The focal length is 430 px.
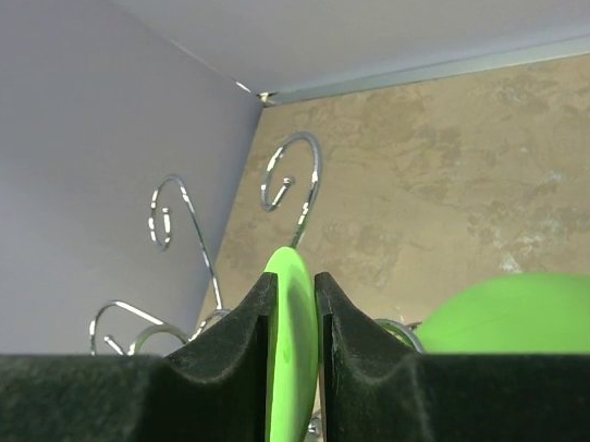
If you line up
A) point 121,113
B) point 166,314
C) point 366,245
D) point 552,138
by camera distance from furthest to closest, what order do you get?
point 166,314 → point 121,113 → point 366,245 → point 552,138

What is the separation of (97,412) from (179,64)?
0.838 m

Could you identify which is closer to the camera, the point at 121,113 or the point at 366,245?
the point at 366,245

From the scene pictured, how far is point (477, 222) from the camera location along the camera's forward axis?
19.02 inches

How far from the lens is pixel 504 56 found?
1.729 feet

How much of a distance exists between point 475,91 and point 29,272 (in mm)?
691

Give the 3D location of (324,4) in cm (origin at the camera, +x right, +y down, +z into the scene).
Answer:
(3.9, -28.2, 56.3)

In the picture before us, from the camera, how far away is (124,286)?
0.754m

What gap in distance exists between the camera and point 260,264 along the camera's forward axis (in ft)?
2.391

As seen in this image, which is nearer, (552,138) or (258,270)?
(552,138)

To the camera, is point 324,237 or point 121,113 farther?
point 121,113

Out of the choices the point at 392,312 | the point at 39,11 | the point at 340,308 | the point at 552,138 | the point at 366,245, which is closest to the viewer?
the point at 340,308

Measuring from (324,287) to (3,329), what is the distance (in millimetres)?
697

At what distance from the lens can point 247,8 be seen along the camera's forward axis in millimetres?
617

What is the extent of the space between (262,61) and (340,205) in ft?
1.009

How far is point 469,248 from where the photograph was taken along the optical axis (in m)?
0.480

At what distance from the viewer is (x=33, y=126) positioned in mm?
644

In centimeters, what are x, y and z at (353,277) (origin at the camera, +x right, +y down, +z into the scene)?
(8.0, 7.7, 58.2)

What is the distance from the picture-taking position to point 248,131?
90.0 cm

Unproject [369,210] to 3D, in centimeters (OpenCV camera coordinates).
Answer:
(10.4, -1.4, 59.9)

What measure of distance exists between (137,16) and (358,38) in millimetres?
383

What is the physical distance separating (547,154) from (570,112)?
0.159 ft

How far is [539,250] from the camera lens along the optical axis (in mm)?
428
